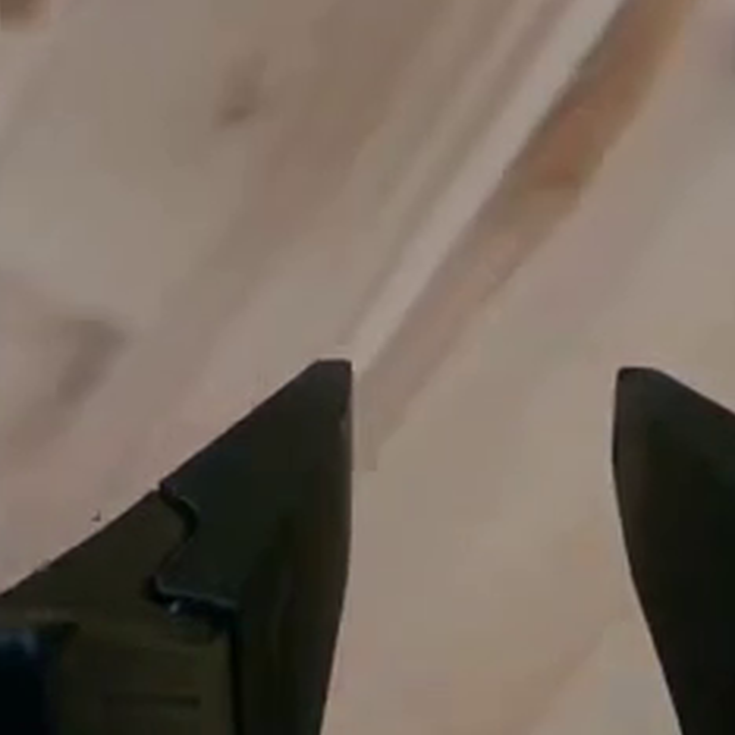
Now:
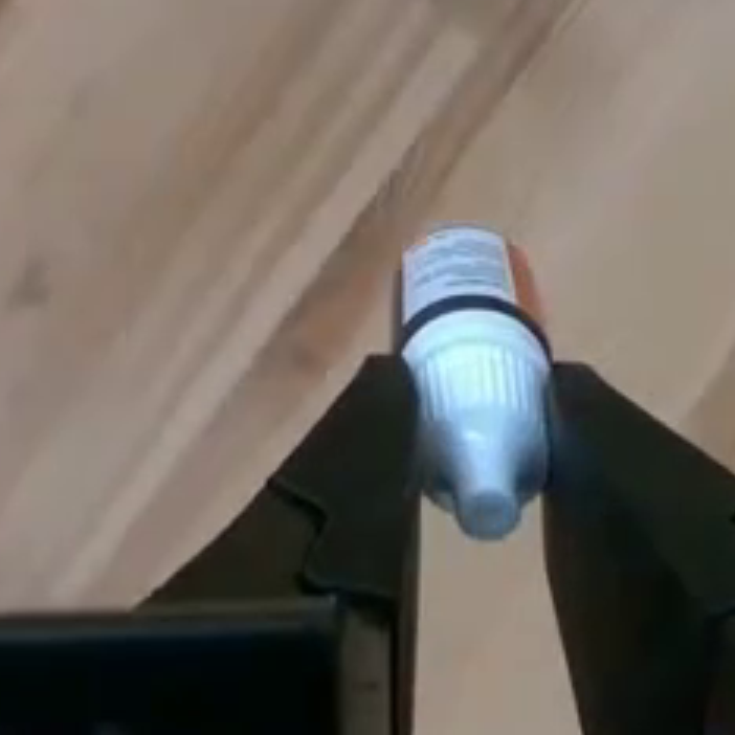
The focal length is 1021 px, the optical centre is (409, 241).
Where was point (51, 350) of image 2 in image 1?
[267, 179]
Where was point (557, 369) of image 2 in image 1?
on the gripper
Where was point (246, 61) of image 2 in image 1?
out of view
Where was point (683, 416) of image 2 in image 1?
out of view
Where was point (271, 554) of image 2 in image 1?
on the gripper
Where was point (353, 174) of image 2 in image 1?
out of view
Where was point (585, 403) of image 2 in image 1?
on the gripper
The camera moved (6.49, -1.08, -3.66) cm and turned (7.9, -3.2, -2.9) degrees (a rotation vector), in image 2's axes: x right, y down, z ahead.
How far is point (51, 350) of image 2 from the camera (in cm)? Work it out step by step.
Match in image 1: (267, 179)
Lens distortion: small
Without the rotation = (267, 179) rotated by (-7.9, 3.2, 2.9) degrees = (324, 314)
Disparity in x = 324 − 51 = 273 px
Pixels from centre = 324 − 409 = -85 px
Depth = (focal length × move right − pixels from centre × move ahead) / disparity = (1021 × 6.49 − (-85) × (-3.66)) / 273 = (6626.29 − 311.1) / 273 = 6315.19 / 273 = 23.1 cm
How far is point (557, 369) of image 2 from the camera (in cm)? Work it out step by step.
Match in image 1: it moves with the camera, so can't triangulate
Estimated depth ≈ 10.6 cm
